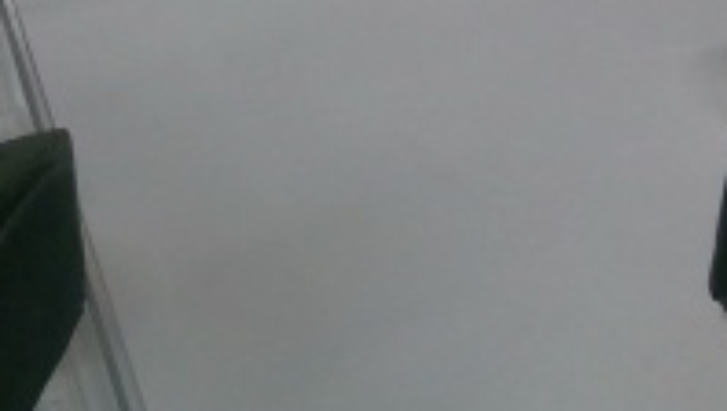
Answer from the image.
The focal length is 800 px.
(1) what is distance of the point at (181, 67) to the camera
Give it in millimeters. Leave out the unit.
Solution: 241
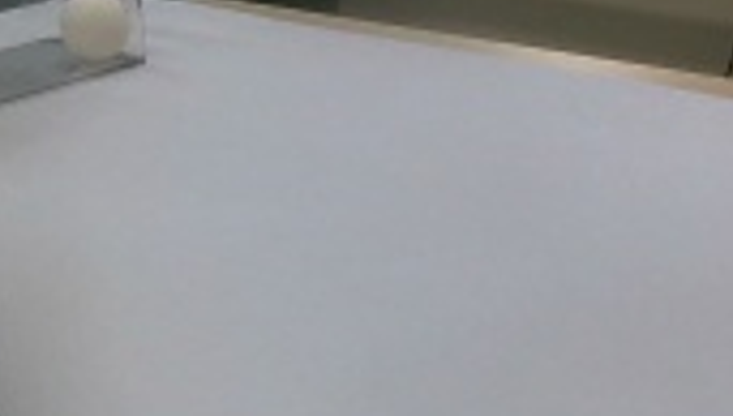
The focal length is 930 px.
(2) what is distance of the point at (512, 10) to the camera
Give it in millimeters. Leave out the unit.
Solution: 1742
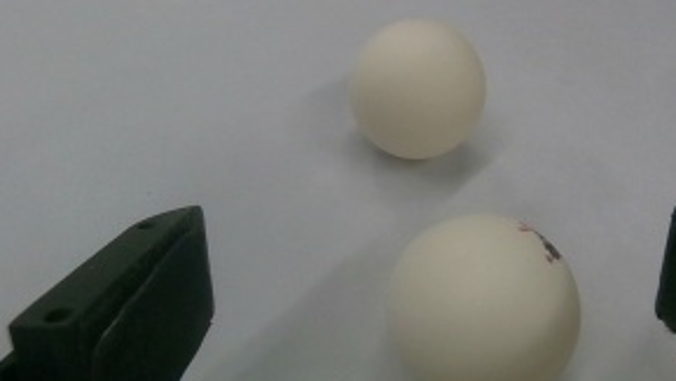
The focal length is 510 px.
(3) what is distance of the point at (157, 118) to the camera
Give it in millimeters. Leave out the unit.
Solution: 164
